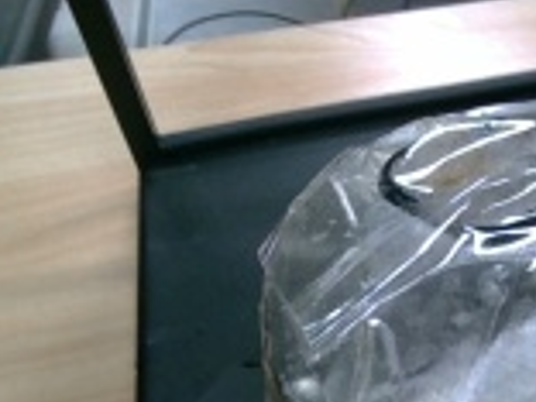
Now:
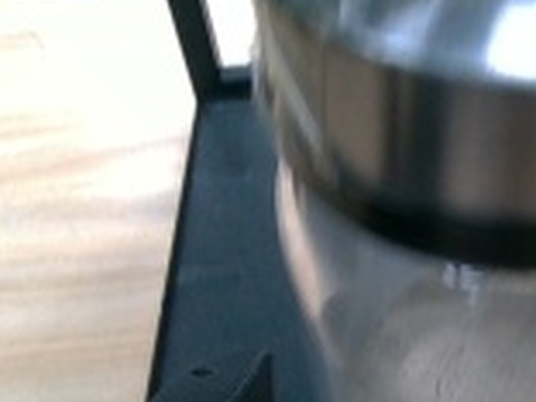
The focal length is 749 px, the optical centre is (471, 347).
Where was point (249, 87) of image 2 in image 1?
[186, 152]
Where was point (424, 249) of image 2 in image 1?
moved
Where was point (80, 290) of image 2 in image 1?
[55, 359]
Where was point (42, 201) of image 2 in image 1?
[5, 279]
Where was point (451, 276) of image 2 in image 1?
moved
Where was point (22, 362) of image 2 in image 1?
out of view
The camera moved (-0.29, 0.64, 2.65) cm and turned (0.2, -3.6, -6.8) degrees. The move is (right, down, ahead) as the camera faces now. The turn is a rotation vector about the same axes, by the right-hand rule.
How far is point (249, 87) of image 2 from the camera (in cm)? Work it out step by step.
Same point in image 1: (186, 152)
Lens distortion: small
With the camera's turn undone = (186, 152) rotated by (-0.2, 3.6, 6.8) degrees = (263, 130)
Shift in y = 130 - 87 = 43 px
Pixels from centre = 130 - 347 = -217 px
Depth = (focal length * move down - pixels from centre * move ahead) / shift = (749 * 0.64 - (-217) * 2.65) / 43 = (479.36 - (-575.05)) / 43 = 1054.41 / 43 = 24.5 cm
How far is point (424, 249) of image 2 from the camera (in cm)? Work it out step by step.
Same point in image 1: it moved, so can't triangulate
Depth: about 7.2 cm
